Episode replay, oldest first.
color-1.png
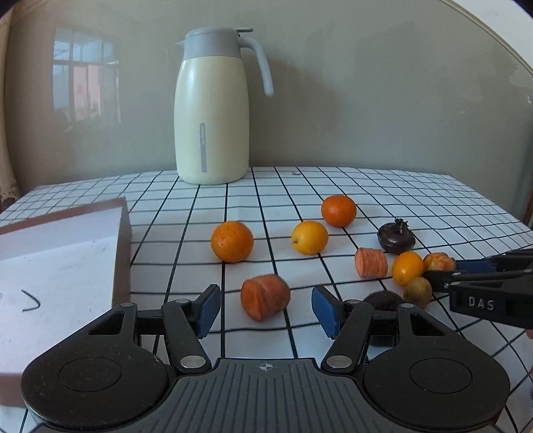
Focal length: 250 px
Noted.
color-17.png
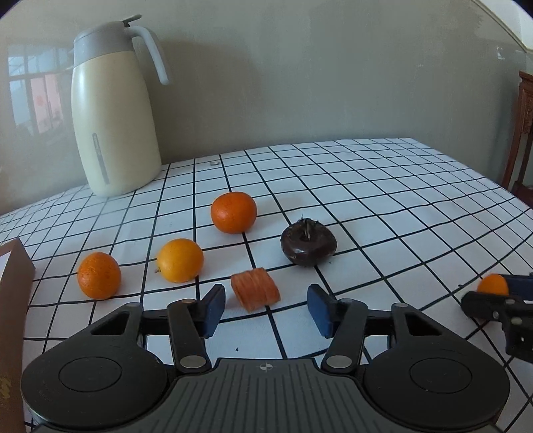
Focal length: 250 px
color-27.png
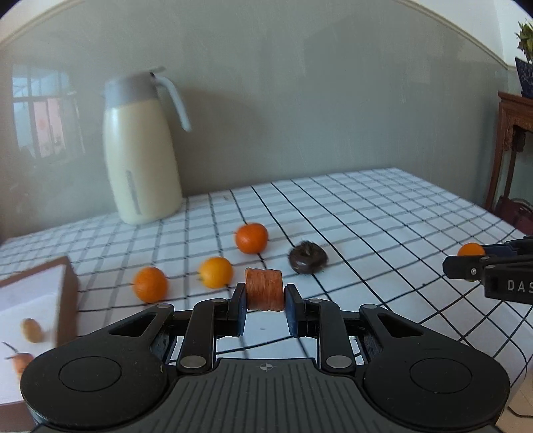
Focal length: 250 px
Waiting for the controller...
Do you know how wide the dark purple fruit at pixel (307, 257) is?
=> 41 mm
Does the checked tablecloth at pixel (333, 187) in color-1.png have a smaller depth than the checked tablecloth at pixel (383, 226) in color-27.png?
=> No
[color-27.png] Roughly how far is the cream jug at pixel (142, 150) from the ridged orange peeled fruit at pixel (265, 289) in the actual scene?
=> 347 mm
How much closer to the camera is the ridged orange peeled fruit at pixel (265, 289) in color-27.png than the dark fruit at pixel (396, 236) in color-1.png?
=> 102 mm
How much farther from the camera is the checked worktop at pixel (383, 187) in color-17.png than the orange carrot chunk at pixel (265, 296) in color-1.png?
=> 146 mm
